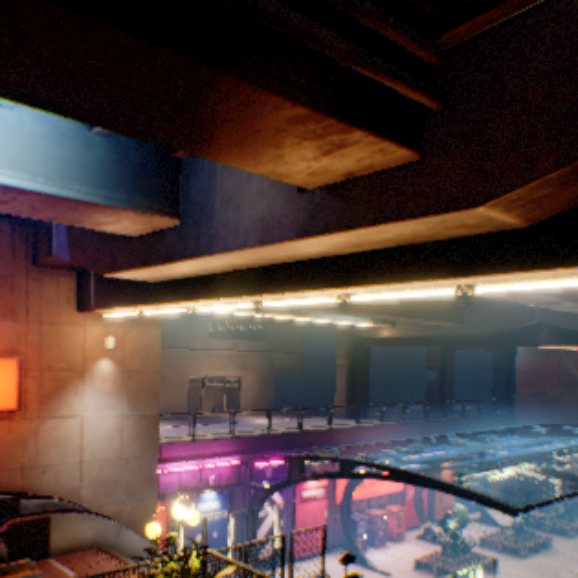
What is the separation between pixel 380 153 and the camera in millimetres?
8320

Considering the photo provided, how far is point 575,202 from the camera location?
8236 millimetres

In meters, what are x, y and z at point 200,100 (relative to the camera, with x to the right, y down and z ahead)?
(-0.99, -1.98, 6.60)

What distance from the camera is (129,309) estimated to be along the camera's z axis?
1641 cm

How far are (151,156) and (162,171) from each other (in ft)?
1.14

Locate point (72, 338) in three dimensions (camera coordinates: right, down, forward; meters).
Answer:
(-6.97, 1.58, 18.07)

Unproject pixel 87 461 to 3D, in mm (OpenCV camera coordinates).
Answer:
(-6653, 5644, 18028)

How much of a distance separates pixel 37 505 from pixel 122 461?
4.71 meters

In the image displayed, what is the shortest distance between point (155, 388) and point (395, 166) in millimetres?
13930

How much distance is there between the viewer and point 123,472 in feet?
62.2

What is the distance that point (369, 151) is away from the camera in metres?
8.25

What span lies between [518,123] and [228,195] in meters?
5.17

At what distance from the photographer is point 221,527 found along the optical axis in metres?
27.0

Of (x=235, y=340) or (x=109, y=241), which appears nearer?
(x=109, y=241)

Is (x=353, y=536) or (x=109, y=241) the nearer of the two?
(x=109, y=241)

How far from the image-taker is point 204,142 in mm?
7825

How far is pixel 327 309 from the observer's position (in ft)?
107

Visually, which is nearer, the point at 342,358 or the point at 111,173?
the point at 111,173

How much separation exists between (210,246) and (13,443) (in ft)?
32.8

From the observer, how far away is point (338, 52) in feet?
22.2

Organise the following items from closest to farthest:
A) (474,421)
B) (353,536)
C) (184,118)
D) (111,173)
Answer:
1. (184,118)
2. (111,173)
3. (353,536)
4. (474,421)

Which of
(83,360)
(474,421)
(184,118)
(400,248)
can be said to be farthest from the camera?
(474,421)

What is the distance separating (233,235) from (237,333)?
45.8 meters
